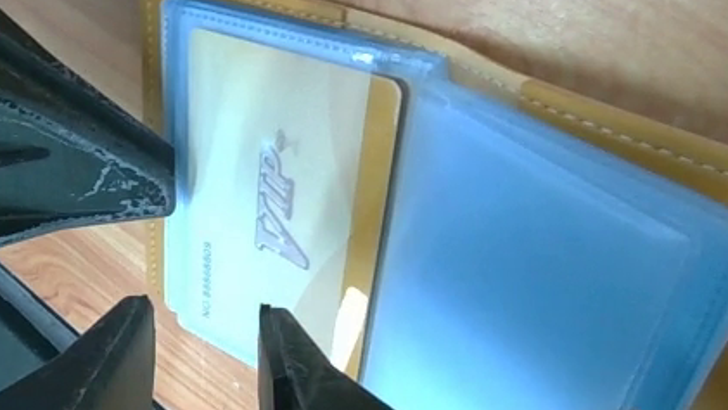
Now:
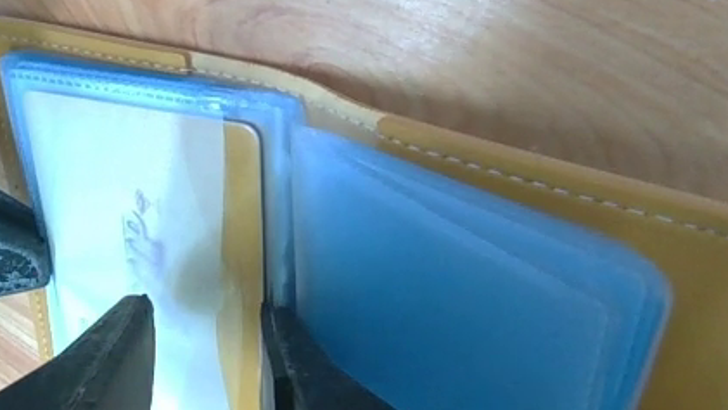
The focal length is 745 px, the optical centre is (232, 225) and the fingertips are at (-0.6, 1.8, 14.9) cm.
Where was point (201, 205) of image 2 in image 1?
[337, 148]
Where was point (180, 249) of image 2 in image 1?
[310, 187]
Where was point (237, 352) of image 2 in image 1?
[341, 287]
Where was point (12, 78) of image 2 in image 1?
[176, 15]
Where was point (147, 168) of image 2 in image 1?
[291, 110]
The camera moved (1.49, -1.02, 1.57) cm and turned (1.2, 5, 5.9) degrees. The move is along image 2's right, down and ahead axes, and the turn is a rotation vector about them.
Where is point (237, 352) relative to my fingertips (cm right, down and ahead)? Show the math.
Same point in image 1: (341, 287)
Lens distortion: small
Corrected for the turn = (341, 287) rotated by (-1.2, -5, -5.9) degrees = (282, 294)
Disparity in y = 294 - 352 = -58 px
Pixels from centre = 294 - 225 = 69 px
Depth = (focal length * move down - pixels from centre * move ahead) / disparity = (745 * (-1.02) - 69 * 1.57) / (-58) = (-759.9 - 108.33) / (-58) = -868.23 / (-58) = 15.0 cm
Right of the camera = (x - centre x) * depth / focal length = (237 - 232) * 15.0 / 745 = 0.1 cm
Down from the camera = (y - centre y) * depth / focal length = (352 - 225) * 15.0 / 745 = 2.6 cm
Offset = (right, down, depth) - fingertips = (0.1, 2.6, 15.0) - (-0.6, 1.8, 14.9) = (0.7, 0.8, 0.1) cm
Between the fingers? yes
